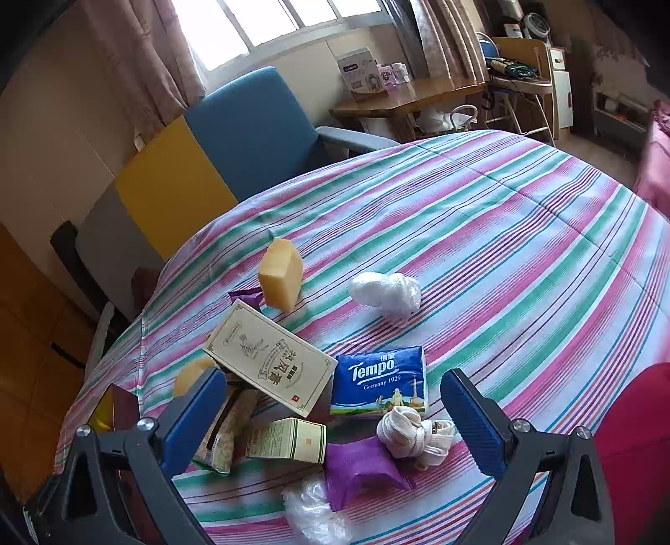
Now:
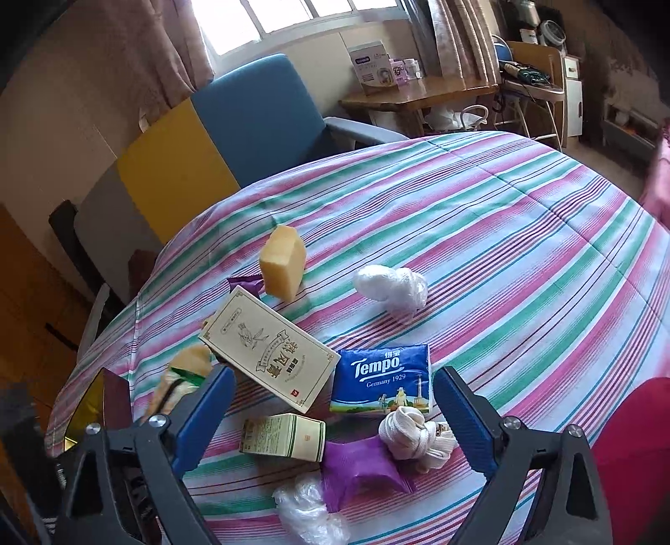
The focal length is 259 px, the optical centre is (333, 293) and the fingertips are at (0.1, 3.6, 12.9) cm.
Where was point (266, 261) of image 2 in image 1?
[264, 274]
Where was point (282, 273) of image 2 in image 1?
[279, 285]
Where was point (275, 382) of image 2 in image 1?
[276, 388]
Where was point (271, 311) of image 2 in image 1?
[270, 322]
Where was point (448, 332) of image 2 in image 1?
[442, 333]
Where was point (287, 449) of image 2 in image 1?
[289, 452]
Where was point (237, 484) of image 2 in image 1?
[247, 488]
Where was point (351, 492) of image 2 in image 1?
[352, 493]
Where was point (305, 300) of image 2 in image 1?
[304, 310]
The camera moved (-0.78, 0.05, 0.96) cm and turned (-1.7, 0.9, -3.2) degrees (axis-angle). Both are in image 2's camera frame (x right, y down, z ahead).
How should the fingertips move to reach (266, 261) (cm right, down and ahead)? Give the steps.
Same point in image 1: (264, 274)
Lens distortion: small
Without the rotation = (264, 274) rotated by (1.7, -0.9, 3.2) degrees = (261, 262)
Parallax in x = 261 - 266 = -5 px, too small to triangulate
Estimated depth ≈ 25.9 cm
Right of the camera = (x - centre x) * depth / focal length = (266 - 333) * 25.9 / 259 = -6.7 cm
Down from the camera = (y - centre y) * depth / focal length = (261 - 293) * 25.9 / 259 = -3.2 cm
Offset = (right, down, depth) - fingertips = (-6.7, -3.2, 25.9) - (0.1, 3.6, 12.9) = (-6.8, -6.8, 13.0) cm
Between the fingers? no
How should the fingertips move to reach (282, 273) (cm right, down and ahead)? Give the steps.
Same point in image 1: (279, 285)
Lens distortion: small
Without the rotation = (279, 285) rotated by (1.7, -0.9, 3.2) degrees = (275, 274)
Parallax in x = 275 - 282 = -7 px, too small to triangulate
Estimated depth ≈ 26.4 cm
Right of the camera = (x - centre x) * depth / focal length = (282 - 333) * 26.4 / 259 = -5.2 cm
Down from the camera = (y - centre y) * depth / focal length = (273 - 293) * 26.4 / 259 = -2.0 cm
Offset = (right, down, depth) - fingertips = (-5.2, -2.0, 26.4) - (0.1, 3.6, 12.9) = (-5.3, -5.6, 13.5) cm
Between the fingers? no
